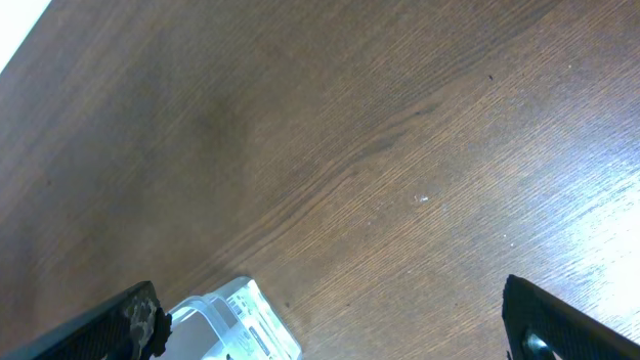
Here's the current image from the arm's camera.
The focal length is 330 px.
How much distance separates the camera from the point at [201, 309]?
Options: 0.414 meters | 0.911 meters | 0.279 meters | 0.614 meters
0.279 meters
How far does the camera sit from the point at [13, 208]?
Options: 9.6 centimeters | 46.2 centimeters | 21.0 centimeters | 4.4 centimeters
46.2 centimeters
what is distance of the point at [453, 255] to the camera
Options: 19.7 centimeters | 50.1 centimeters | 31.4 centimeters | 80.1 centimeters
31.4 centimeters
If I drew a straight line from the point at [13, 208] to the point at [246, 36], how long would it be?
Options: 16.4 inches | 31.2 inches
16.4 inches
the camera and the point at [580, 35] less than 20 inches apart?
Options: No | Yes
Yes
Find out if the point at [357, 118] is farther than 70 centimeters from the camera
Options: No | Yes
No
